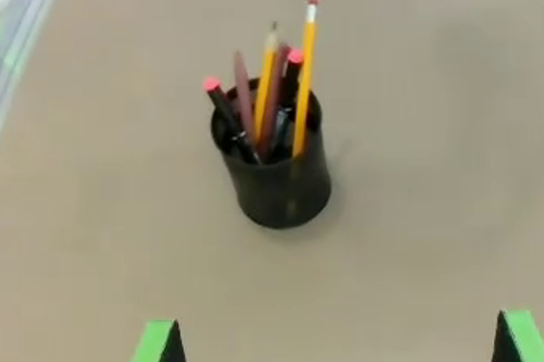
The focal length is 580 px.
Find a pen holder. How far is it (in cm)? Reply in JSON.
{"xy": [285, 190], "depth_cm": 43.7}
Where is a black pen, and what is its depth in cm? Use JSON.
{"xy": [213, 89], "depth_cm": 41.7}
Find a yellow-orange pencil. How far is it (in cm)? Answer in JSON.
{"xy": [300, 121], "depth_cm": 43.7}
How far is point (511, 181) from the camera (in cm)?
49.4
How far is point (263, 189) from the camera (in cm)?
43.2
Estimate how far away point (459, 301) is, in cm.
44.0
